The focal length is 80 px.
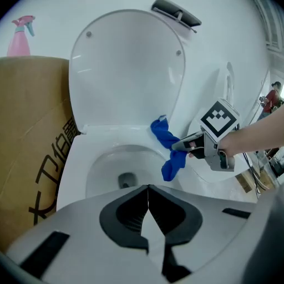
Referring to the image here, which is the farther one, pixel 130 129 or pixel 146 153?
pixel 146 153

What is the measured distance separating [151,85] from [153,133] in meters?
0.17

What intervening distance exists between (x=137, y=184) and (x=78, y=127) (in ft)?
1.16

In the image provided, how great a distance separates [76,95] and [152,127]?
0.28 m

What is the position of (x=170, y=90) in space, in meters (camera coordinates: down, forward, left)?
(-0.187, 0.266, -0.101)

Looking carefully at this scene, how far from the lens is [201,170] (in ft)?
2.18

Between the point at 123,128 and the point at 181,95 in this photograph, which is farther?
the point at 181,95

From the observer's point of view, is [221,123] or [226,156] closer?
[221,123]

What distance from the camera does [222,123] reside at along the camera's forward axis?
0.12m

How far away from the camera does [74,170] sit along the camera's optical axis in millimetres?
175

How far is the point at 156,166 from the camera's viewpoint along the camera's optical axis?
34.4 centimetres

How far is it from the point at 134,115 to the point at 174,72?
0.684ft

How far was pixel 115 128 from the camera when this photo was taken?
29.5 centimetres

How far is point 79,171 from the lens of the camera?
178 mm

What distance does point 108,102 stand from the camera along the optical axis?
9.78 inches

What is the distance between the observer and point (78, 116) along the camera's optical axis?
0.777 ft

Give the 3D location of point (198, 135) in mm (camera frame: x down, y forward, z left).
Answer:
(-15, 170, -131)
